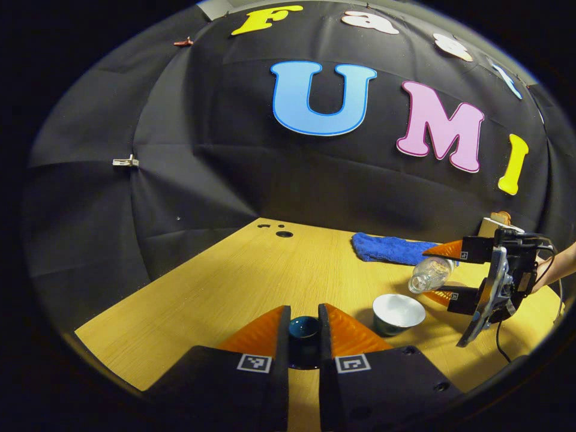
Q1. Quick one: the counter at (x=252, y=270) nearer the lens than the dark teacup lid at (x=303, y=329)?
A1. No.

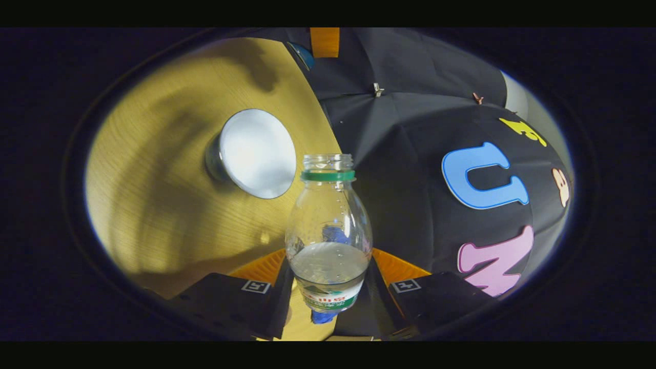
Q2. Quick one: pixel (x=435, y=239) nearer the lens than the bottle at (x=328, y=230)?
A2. No.

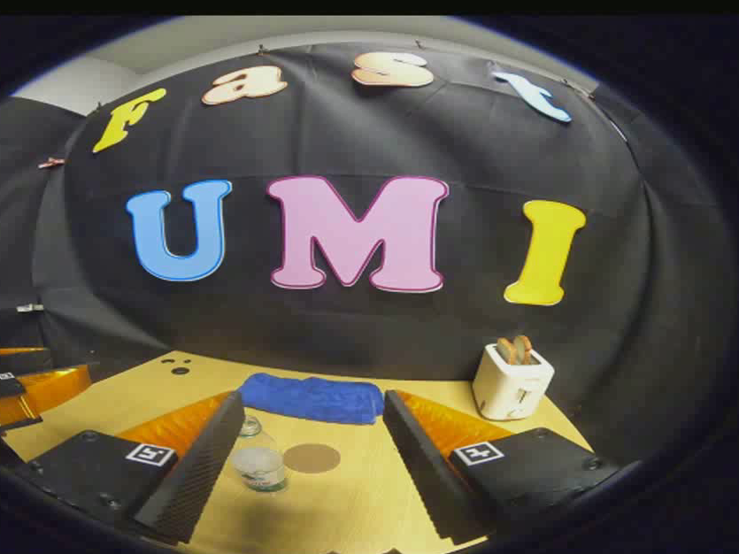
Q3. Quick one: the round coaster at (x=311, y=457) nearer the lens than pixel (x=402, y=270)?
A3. Yes.

